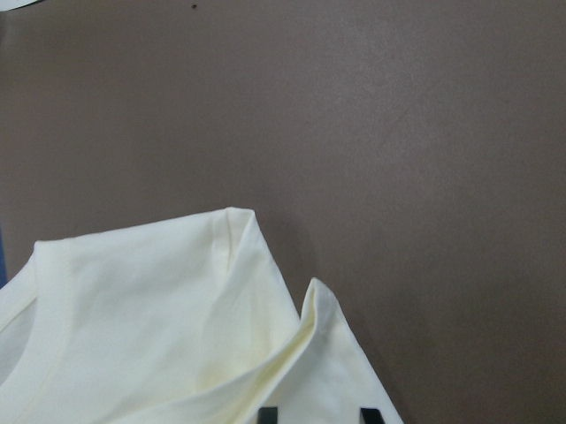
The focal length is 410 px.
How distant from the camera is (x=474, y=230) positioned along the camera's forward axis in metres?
0.20

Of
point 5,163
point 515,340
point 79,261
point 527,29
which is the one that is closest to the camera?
point 515,340

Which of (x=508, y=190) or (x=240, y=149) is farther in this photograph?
(x=240, y=149)

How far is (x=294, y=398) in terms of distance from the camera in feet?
0.65

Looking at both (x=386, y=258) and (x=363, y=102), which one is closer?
(x=386, y=258)

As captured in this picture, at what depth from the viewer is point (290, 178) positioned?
0.779 ft

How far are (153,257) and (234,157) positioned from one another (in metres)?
0.08

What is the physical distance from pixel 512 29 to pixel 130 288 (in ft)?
0.87

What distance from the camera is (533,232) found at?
19.8 centimetres

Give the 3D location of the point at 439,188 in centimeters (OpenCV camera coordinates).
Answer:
(8.2, -1.2, 21.5)

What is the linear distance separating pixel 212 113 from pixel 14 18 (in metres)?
0.21

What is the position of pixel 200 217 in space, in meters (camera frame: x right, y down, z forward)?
(-0.050, 0.004, 0.244)

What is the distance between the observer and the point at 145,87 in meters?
0.28

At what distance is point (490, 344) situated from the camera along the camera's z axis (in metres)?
0.19

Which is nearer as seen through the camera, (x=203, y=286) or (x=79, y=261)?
(x=203, y=286)

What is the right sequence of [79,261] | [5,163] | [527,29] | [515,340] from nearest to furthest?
[515,340] → [527,29] → [79,261] → [5,163]

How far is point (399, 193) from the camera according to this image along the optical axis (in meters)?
0.22

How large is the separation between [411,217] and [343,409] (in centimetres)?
10.1

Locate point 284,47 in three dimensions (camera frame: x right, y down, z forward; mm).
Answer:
(0, -105, 263)

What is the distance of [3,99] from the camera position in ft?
1.03

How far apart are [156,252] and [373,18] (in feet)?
0.64

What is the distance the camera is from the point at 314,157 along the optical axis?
23.7 cm

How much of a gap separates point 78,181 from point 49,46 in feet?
0.41
